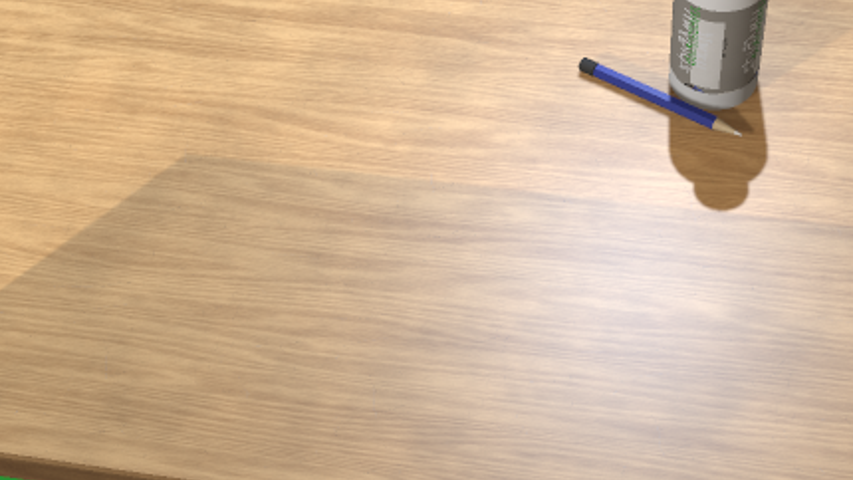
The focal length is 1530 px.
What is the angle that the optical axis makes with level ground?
53°
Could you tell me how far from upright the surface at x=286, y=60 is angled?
90°
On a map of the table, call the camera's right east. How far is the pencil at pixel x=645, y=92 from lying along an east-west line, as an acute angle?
35°
